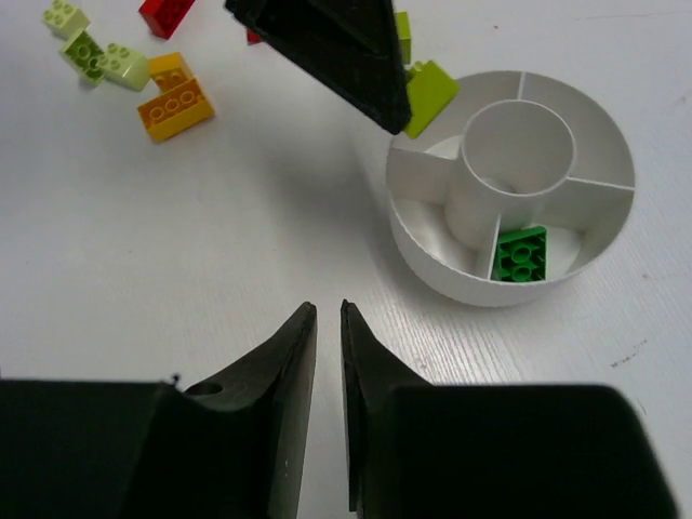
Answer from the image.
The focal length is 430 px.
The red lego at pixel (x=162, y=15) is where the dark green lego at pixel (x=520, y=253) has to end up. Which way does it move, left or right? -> Left
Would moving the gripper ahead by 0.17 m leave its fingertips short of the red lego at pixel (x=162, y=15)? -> Yes
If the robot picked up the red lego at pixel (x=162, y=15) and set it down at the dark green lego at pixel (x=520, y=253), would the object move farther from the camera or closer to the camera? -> Closer
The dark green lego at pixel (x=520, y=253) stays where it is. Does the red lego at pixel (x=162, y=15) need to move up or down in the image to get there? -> Down
